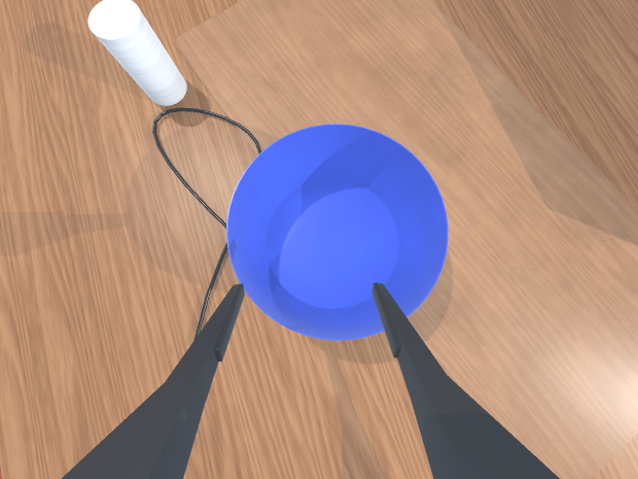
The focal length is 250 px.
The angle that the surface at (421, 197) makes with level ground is 83 degrees.
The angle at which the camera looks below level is 79 degrees.
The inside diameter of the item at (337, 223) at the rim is 162 mm.
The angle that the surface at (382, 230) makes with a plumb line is 90 degrees.
